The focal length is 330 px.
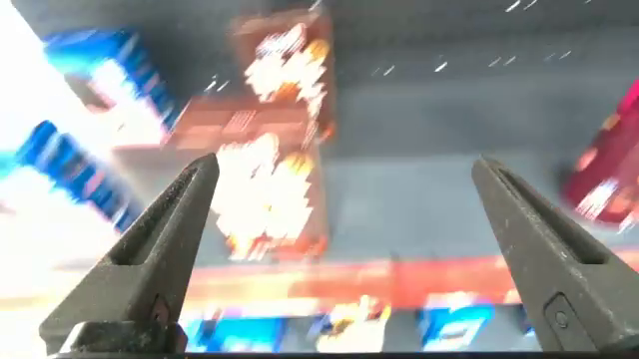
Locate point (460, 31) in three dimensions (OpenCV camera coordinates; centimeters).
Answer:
(19.0, -20.1, 42.8)

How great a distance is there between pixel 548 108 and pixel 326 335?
17.54 inches

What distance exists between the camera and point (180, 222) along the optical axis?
0.282 feet

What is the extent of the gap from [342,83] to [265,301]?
0.322 meters

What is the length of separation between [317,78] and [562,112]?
0.325 metres

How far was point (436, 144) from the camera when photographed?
38.5cm

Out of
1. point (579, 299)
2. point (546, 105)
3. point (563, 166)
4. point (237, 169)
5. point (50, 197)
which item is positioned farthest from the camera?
point (546, 105)

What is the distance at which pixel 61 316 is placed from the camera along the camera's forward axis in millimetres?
61

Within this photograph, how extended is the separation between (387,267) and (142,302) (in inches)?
9.59

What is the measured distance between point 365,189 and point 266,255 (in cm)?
12.5

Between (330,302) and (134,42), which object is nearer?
(330,302)

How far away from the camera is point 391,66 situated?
461 mm

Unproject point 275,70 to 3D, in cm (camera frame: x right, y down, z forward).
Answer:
(-4.0, -10.8, 31.2)

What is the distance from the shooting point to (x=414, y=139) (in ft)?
1.292

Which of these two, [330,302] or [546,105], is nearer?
[330,302]

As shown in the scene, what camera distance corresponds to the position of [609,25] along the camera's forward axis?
1.400 ft

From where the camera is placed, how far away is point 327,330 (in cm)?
50.7

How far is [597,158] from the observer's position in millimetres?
268

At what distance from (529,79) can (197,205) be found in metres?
0.525

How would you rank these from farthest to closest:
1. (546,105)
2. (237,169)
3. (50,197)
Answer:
(546,105), (50,197), (237,169)

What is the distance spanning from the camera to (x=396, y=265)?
0.932 feet

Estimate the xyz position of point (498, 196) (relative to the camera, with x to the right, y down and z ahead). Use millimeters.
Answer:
(55, 4, 98)

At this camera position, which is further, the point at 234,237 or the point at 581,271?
the point at 234,237
